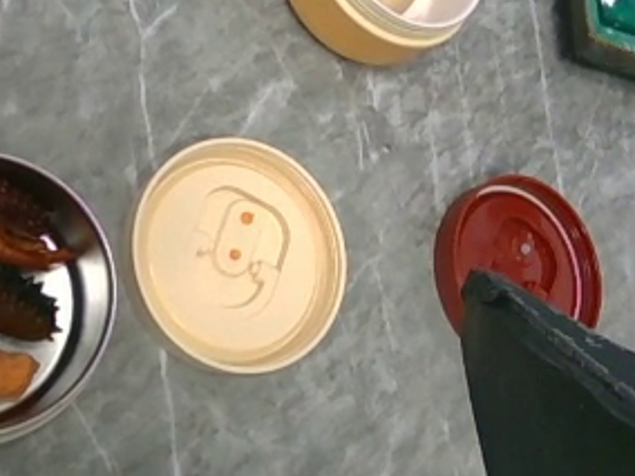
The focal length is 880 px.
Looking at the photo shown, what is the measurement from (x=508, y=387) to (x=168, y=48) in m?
0.363

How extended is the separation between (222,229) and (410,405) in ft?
0.474

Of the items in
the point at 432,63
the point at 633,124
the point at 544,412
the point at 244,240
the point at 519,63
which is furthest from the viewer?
the point at 633,124

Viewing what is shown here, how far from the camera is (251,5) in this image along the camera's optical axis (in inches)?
19.09

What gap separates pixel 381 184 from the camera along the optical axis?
0.508 meters

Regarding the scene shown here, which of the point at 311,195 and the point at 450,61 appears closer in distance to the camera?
the point at 311,195

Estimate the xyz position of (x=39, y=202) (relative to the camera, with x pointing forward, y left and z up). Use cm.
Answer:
(36.2, 11.7, 1.5)

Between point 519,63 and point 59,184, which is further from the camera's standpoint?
point 519,63

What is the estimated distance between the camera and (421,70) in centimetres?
54.3

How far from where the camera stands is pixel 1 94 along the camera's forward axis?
39.9 centimetres

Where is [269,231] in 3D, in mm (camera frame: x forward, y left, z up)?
(457, 26, 4)

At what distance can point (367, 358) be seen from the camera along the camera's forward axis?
1.573ft

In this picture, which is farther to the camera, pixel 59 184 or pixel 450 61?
pixel 450 61

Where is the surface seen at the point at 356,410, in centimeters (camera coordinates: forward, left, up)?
(46.9, -2.0, -9.0)

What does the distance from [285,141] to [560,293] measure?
20.2 cm

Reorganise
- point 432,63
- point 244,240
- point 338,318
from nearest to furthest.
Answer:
point 244,240, point 338,318, point 432,63

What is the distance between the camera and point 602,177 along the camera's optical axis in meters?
0.610

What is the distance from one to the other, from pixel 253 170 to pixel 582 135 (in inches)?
10.51

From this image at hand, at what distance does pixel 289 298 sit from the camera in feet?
1.477

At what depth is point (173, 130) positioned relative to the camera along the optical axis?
1.454 feet

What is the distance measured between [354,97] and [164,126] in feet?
0.406

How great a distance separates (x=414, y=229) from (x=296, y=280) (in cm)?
9.3

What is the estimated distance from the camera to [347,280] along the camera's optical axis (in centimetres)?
48.2
